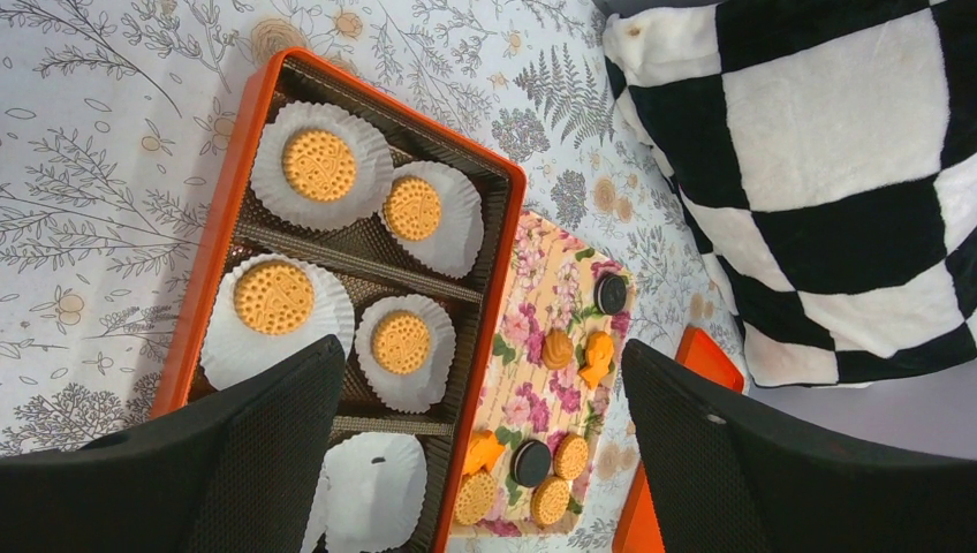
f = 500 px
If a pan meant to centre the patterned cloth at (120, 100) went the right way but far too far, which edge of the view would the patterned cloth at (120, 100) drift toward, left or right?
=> Right
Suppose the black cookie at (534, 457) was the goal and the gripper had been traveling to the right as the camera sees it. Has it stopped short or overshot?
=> Stopped short
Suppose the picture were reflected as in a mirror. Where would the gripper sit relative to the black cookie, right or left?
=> Right
